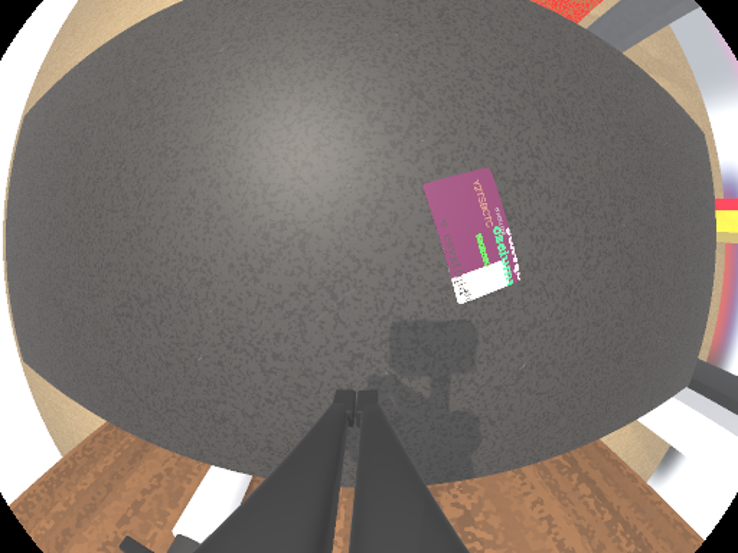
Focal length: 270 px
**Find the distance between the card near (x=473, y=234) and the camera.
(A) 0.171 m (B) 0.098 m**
(A)

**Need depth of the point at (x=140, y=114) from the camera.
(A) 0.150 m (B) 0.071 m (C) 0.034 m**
(A)

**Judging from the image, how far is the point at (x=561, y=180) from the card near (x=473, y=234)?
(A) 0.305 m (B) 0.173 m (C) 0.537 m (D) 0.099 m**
(D)

